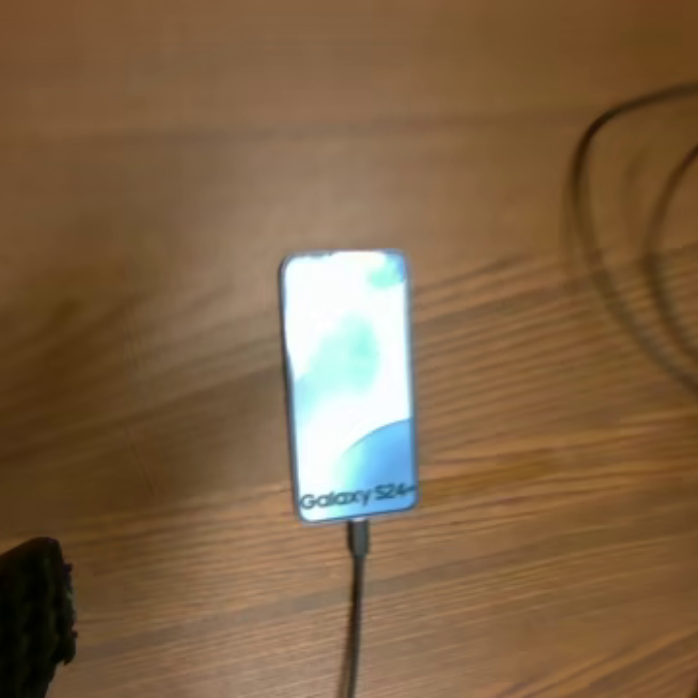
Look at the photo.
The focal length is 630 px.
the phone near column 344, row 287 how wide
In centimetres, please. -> Best guess: 7.5 centimetres.
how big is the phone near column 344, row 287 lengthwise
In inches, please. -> Best guess, 6.3 inches.
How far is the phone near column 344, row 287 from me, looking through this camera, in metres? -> Close to 0.374 metres.
